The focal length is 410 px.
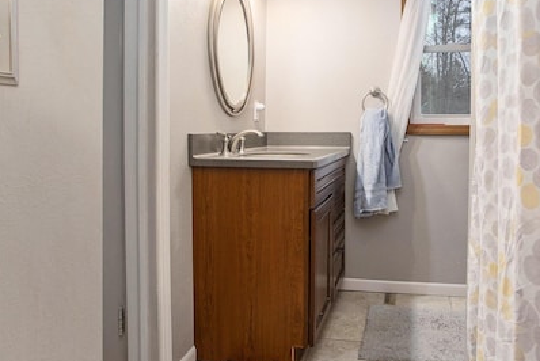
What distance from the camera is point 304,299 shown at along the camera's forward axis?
178 centimetres

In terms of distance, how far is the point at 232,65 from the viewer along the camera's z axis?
87.1 inches

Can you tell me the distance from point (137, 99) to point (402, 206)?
1764 millimetres

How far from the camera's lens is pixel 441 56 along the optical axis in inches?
97.8

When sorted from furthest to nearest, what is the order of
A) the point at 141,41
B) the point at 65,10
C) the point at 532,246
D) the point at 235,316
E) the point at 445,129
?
1. the point at 445,129
2. the point at 235,316
3. the point at 141,41
4. the point at 65,10
5. the point at 532,246

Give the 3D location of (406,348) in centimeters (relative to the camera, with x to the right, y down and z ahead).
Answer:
(67, 81, 200)

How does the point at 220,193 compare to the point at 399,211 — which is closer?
the point at 220,193

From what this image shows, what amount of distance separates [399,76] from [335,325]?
1.52 meters

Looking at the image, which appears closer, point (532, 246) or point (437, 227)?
point (532, 246)

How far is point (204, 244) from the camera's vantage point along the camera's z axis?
190 centimetres

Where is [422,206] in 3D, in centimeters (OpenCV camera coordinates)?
(100, 17, 258)

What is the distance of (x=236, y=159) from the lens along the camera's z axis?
5.87 ft

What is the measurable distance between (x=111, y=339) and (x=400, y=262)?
1710mm

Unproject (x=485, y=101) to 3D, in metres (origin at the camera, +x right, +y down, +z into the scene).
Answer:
(0.64, -0.23, 1.12)

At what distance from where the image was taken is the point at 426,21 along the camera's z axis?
2400 millimetres

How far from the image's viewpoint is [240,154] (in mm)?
2155

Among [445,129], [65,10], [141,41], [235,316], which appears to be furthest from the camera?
[445,129]

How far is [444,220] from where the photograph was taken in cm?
254

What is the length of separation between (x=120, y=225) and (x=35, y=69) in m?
0.95

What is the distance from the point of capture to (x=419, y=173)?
8.39ft

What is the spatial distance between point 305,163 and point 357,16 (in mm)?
1375

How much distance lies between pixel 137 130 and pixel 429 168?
178cm

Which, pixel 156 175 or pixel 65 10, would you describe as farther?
pixel 156 175
